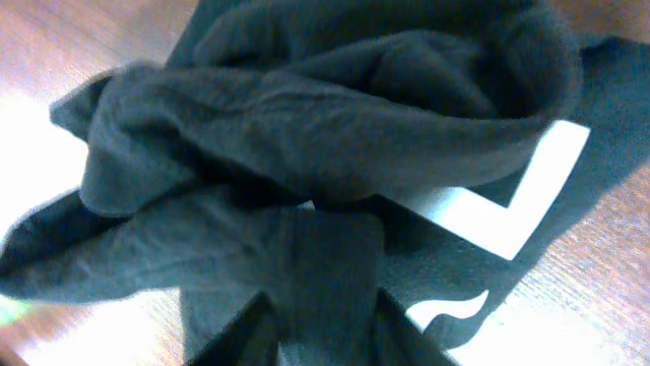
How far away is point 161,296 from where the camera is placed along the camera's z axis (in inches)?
9.14

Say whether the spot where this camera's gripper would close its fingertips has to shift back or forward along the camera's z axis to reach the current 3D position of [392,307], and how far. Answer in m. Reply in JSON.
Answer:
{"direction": "back", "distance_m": 0.017}

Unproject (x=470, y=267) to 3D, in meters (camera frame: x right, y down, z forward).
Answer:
(0.049, 0.029, 0.109)

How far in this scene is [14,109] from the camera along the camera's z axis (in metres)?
0.25

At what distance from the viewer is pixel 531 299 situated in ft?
0.52

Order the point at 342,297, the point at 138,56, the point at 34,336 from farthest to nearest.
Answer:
the point at 34,336, the point at 138,56, the point at 342,297

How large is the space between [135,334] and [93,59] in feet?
0.66

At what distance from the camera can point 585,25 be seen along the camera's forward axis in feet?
0.45

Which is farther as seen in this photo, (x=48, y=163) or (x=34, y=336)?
(x=34, y=336)

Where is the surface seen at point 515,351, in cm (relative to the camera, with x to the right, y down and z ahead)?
(9.7, 8.5, 16.3)

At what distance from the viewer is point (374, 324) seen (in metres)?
0.08

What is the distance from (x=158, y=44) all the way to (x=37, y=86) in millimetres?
118

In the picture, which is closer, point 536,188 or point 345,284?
point 345,284

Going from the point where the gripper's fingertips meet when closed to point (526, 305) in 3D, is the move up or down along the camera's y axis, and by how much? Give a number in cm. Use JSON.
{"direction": "down", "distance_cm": 2.5}

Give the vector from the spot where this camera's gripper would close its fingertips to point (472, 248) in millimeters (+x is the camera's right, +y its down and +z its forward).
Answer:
(49, -13, 13)

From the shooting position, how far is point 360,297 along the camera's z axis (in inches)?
3.10

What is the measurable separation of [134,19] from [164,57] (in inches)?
1.29

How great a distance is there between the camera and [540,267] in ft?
0.51

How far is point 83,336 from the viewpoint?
0.27 meters

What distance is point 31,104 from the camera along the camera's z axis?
24.7 centimetres

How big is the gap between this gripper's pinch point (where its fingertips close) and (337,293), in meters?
0.02

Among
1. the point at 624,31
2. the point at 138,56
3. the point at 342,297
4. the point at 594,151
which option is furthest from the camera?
the point at 138,56

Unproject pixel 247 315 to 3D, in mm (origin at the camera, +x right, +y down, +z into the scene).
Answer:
(-16, 29, 72)

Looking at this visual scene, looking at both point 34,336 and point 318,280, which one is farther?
point 34,336

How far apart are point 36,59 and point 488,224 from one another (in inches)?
12.30

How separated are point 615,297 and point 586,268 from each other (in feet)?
0.06

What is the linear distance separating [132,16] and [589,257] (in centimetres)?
28.5
